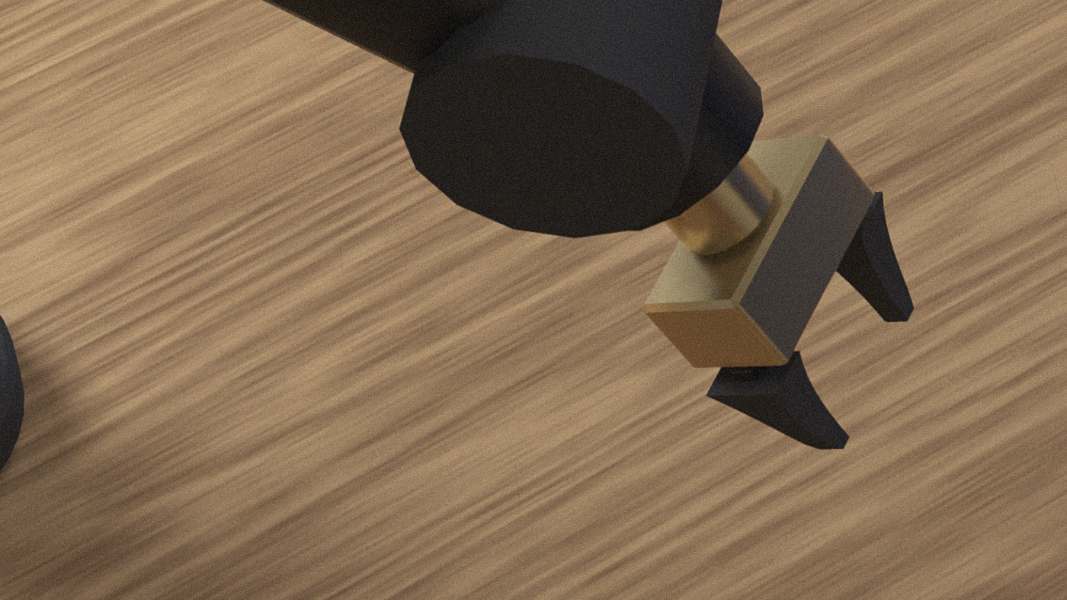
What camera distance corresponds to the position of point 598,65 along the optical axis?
1.106m

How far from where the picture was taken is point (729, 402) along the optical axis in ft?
4.091

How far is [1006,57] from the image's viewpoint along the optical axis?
1.593 m

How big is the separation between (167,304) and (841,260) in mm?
399

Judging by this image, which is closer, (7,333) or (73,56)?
(7,333)

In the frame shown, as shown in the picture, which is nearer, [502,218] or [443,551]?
[502,218]

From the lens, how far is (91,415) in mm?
1471

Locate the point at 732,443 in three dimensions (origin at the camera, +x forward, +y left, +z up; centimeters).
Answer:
(146.1, -9.3, -6.7)

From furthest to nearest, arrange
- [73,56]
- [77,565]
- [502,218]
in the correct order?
[73,56], [77,565], [502,218]

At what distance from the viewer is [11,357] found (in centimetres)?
145.0

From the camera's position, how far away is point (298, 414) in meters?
1.471

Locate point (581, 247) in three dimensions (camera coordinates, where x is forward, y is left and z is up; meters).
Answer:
(1.525, -0.024, 0.025)

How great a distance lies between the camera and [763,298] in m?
1.208

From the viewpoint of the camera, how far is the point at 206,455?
145.8cm

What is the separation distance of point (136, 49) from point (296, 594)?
0.333 meters

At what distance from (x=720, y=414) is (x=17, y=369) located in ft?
1.080

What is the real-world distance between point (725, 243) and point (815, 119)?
0.367 metres

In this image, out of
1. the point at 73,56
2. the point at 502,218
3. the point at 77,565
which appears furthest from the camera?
the point at 73,56

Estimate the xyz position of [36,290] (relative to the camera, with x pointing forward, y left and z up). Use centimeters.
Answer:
(151.2, 24.0, 0.5)

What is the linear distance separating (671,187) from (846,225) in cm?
11.9

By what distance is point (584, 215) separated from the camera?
117.5 cm

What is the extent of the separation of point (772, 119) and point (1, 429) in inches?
16.45
